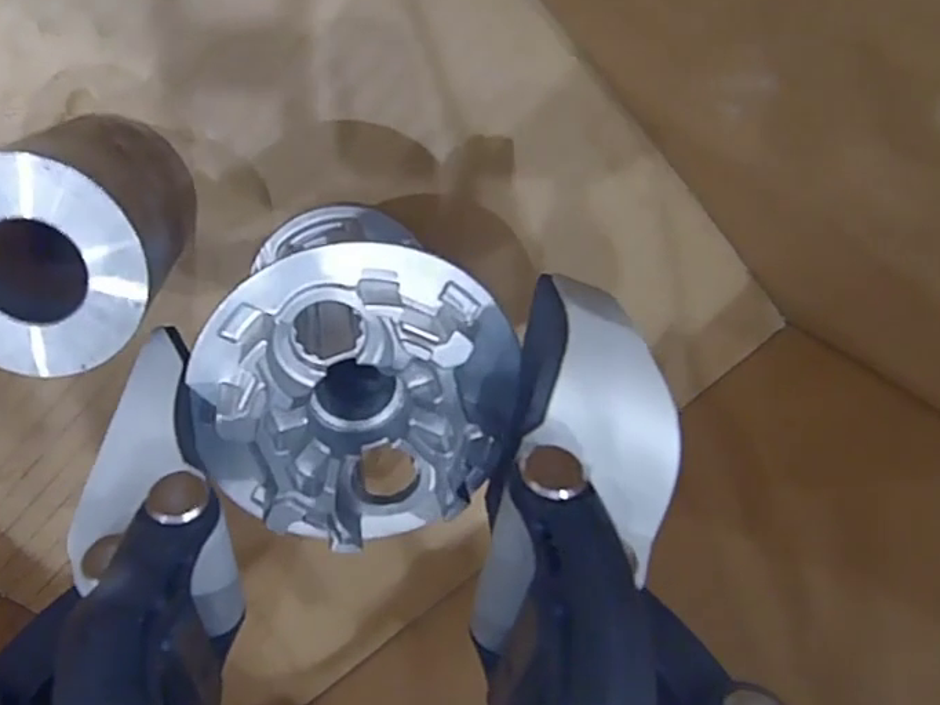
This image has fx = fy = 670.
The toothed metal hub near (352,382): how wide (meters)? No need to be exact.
Approximately 0.05 metres.
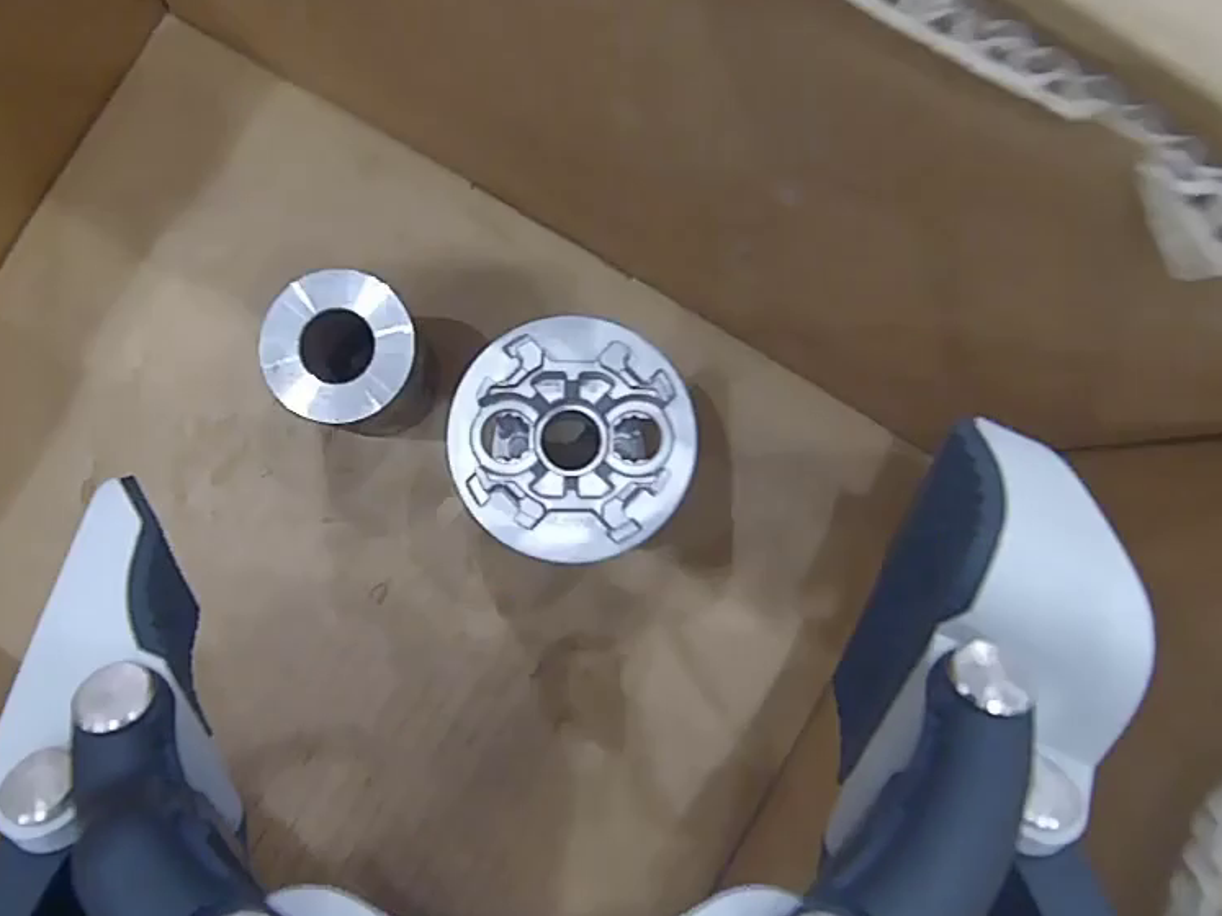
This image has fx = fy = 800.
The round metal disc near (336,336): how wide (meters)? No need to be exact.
Approximately 0.04 metres.
